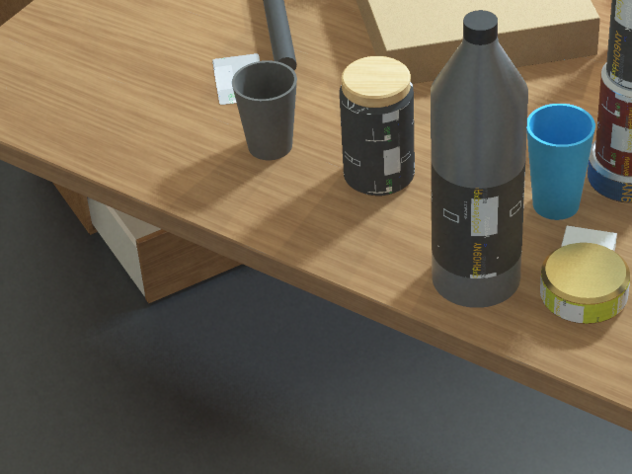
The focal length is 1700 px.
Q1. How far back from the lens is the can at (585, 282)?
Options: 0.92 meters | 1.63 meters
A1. 1.63 meters

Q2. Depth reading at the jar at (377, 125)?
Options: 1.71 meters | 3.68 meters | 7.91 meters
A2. 1.71 meters

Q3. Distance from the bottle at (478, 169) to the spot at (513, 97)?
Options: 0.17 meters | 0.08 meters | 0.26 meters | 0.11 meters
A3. 0.08 meters

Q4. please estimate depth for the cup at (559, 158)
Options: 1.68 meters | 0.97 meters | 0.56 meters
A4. 1.68 meters

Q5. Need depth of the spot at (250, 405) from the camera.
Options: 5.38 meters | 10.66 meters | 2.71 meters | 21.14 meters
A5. 2.71 meters

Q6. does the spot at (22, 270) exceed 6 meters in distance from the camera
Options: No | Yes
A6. No

